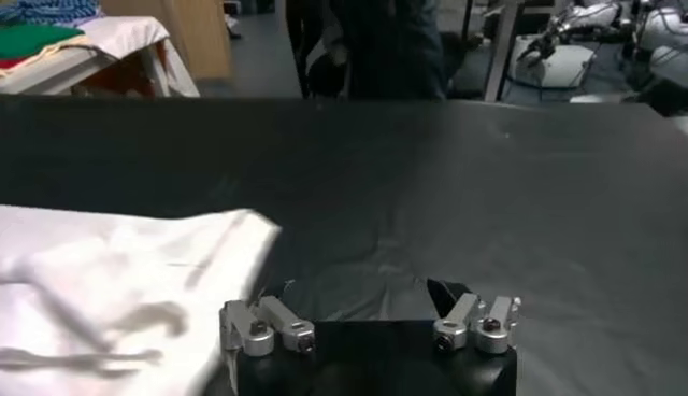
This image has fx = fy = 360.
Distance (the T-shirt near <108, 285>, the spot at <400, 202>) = 28 centimetres
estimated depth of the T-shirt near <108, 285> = 28 centimetres
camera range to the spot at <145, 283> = 28 centimetres
